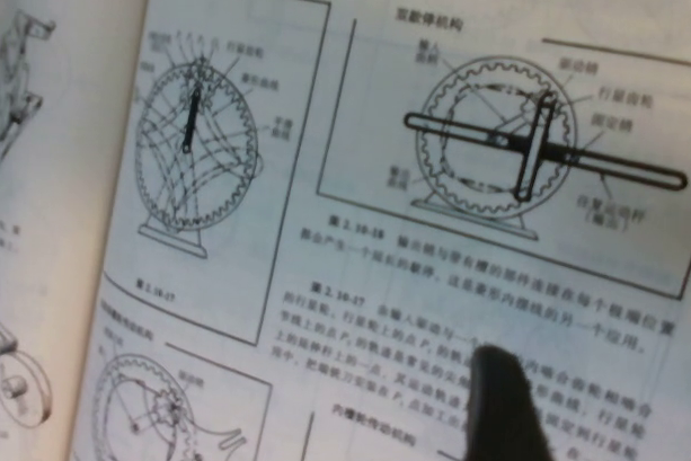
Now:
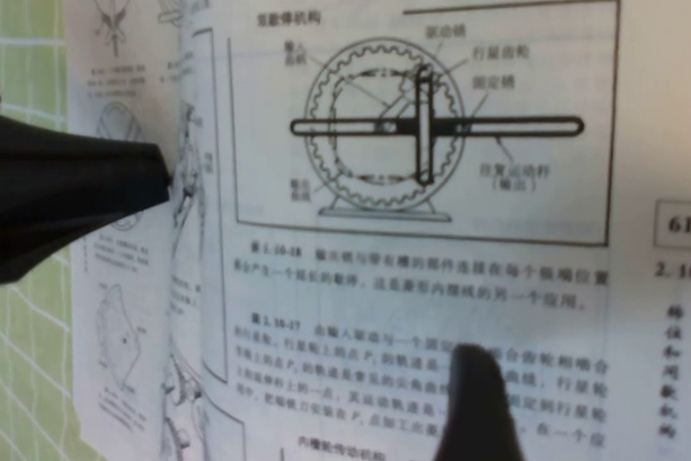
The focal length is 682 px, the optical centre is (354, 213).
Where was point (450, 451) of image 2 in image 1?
on the gripper
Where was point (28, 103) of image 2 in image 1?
out of view
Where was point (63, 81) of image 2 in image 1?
out of view
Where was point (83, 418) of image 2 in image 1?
out of view
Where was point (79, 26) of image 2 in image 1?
out of view
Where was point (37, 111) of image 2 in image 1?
out of view
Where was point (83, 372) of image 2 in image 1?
out of view
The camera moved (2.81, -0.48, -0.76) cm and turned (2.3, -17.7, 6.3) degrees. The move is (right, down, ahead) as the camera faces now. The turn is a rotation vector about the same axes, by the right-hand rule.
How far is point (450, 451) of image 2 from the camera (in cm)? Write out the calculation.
Same point in image 1: it moves with the camera, so can't triangulate
Estimated depth ≈ 8.5 cm
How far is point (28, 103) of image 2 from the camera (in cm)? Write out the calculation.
Same point in image 1: out of view, so can't triangulate
Estimated depth ≈ 38.3 cm
